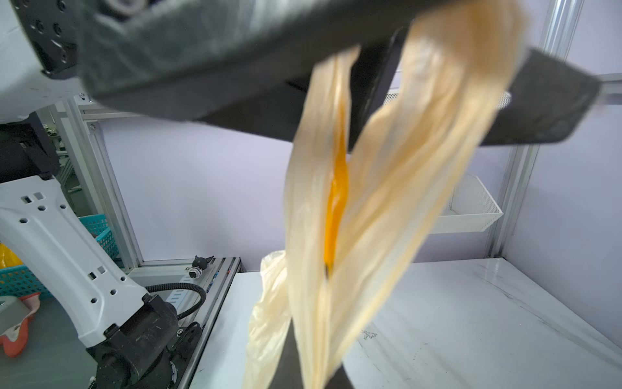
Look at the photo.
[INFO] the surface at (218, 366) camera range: 37.0cm.
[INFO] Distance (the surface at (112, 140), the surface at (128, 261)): 31.0cm.
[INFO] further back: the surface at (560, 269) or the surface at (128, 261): The surface at (128, 261).
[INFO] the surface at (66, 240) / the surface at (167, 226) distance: 36.5cm.
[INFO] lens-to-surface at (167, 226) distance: 60.0cm.
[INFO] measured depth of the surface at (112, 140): 52.5cm.
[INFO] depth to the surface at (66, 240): 25.2cm.
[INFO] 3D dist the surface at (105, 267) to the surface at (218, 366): 23.6cm.
